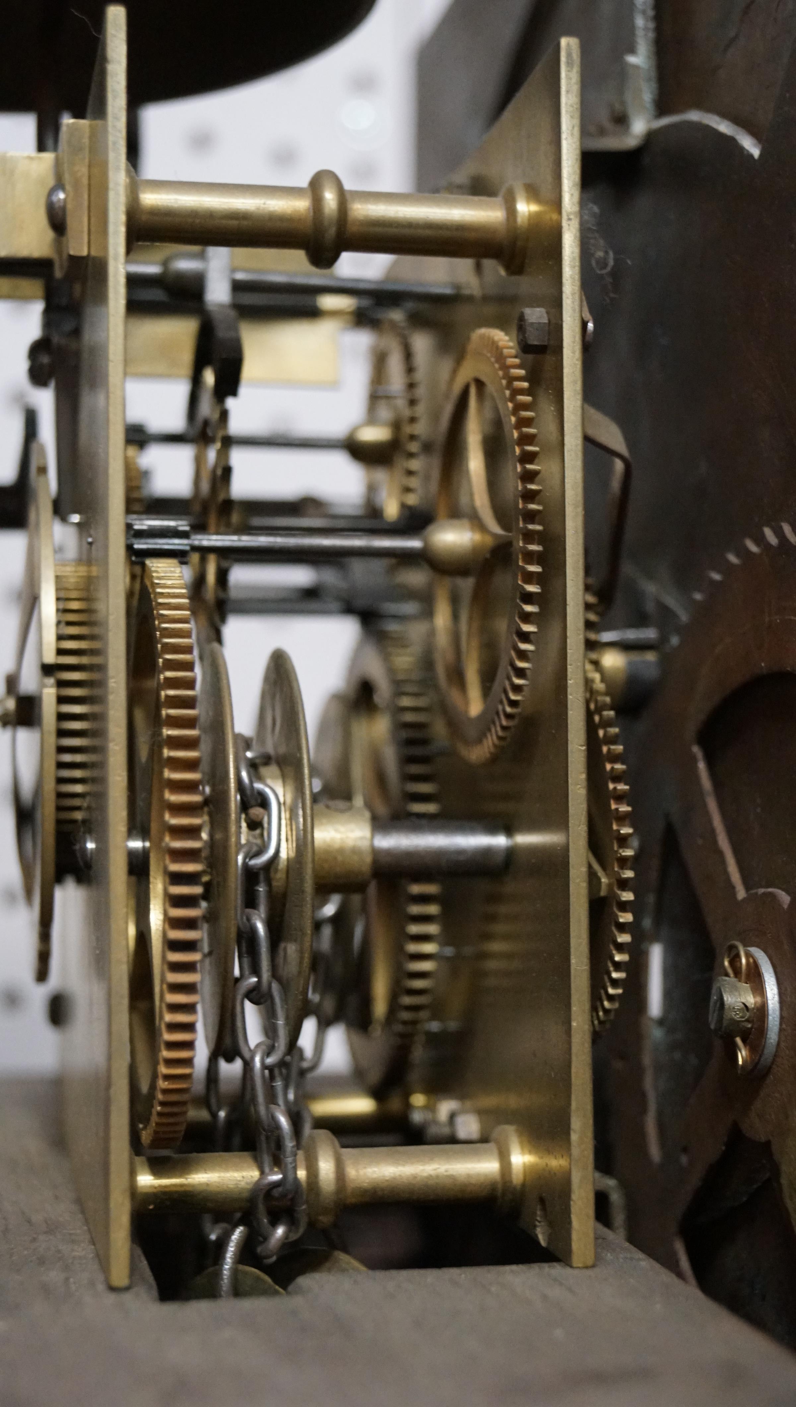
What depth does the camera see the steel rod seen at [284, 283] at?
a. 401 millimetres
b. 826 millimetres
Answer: a. 401 millimetres
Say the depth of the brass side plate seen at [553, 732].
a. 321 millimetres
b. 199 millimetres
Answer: a. 321 millimetres
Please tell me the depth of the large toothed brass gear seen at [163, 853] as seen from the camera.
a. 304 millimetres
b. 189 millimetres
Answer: a. 304 millimetres
